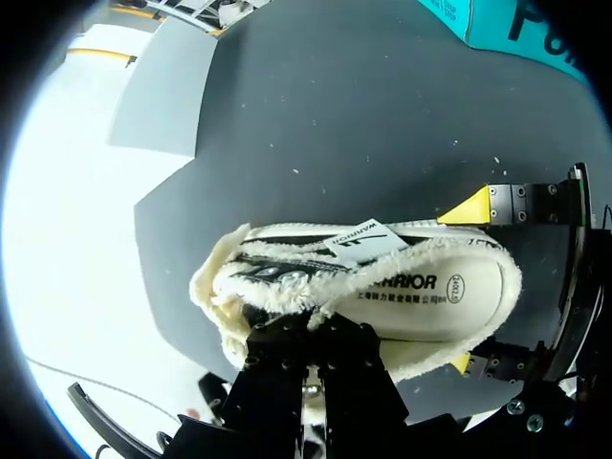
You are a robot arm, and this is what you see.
1. Depth to pixel column 157, row 197, please. (Unit: m) A rough figure will do.
0.31 m
2. please estimate depth for pixel column 336, row 107
(Unit: m) A rough figure will do.
0.15 m
3. Which one is closer to the lens, pixel column 201, row 246 or pixel column 340, row 169, in this image?
Pixel column 340, row 169
4. How far does the camera sit from pixel column 323, row 62? (Unit: m) A rough figure will do.
0.15 m
5. What's the depth of pixel column 205, row 77 in this frame? (Unit: m) A rough figure will do.
0.23 m
6. 0.5 m — is pixel column 238, row 201 closer than that to the camera? (yes/no)
Yes
7. Can you estimate how far pixel column 205, row 77 is from pixel column 340, row 169? (Unit: m) A rough figure will do.
0.31 m
